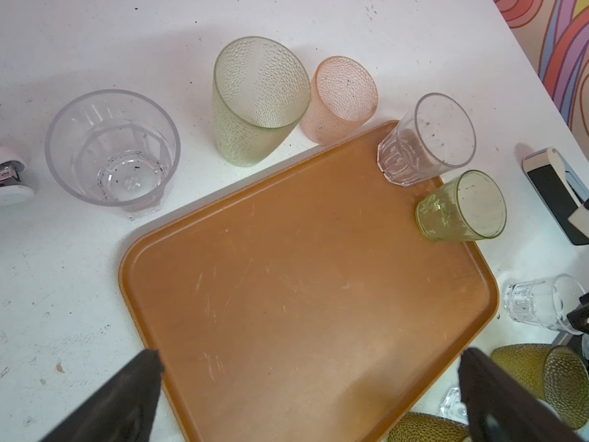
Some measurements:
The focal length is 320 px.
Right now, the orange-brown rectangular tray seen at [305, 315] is twenty-four centimetres from the gripper tips.
